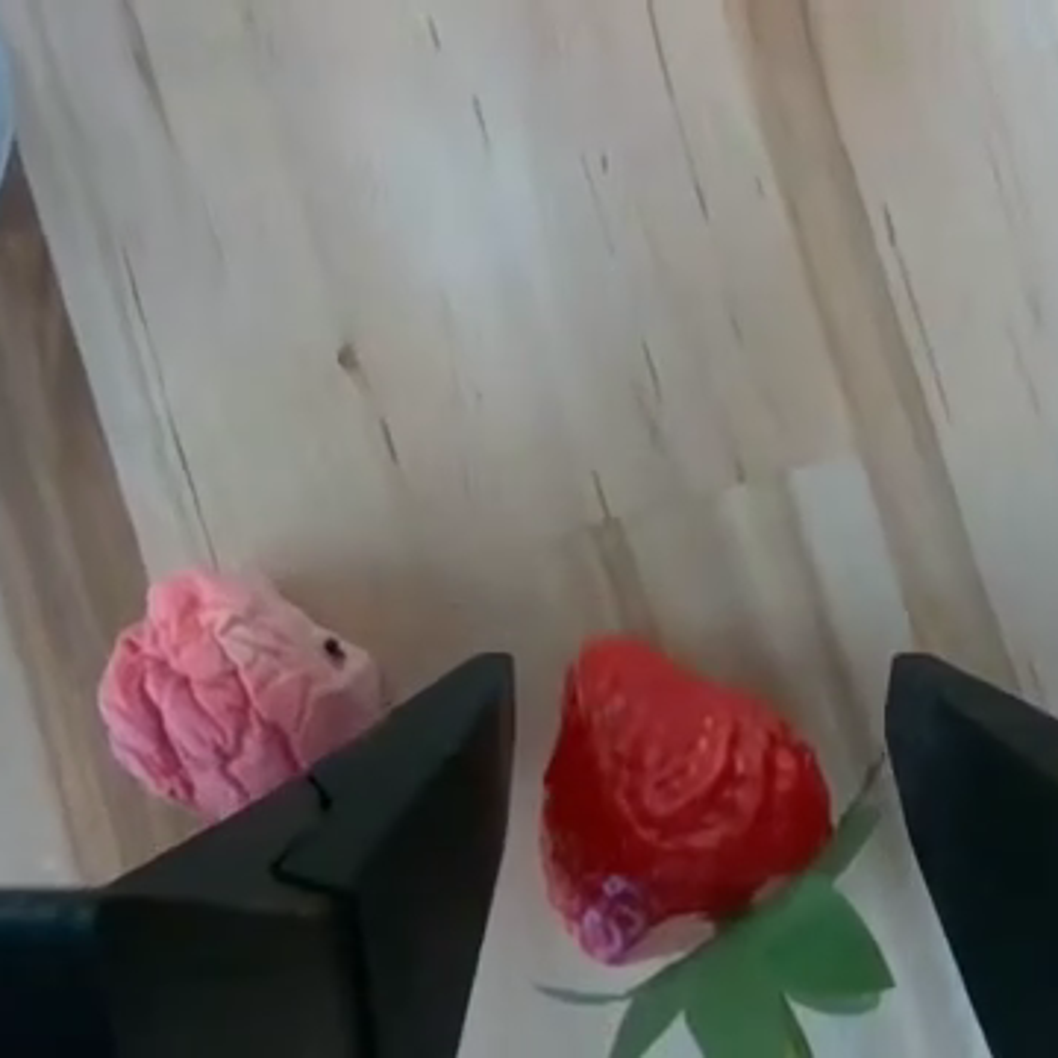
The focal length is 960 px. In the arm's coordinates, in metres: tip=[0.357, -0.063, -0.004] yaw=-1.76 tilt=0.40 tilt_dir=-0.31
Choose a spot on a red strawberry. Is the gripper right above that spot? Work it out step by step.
Red strawberry: pixel (689, 792)
Where the gripper would land: (721, 704)
Gap right in the image ≈ -0.005 m
Gap up in the image ≈ -0.007 m
Image right, in the arm's axes = (cos(yaw), sin(yaw)) = (cos(-1.76), sin(-1.76)) = (-0.188, -0.982)
Image up, in the arm's axes = (-sin(yaw), cos(yaw)) = (0.982, -0.188)
Move = gap right · image right + gap up · image up = -0.005 · (-0.188, -0.982) + (-0.007) · (0.982, -0.188) = (-0.006, 0.006) m
Target = tip + move = (0.357, -0.063) + (-0.006, 0.006) = (0.351, -0.057) m
Distance to move = √((-0.006)² + 0.006²) = 0.008 m
Lined up (within 0.02 m)? 0.008 < 0.02, so yes
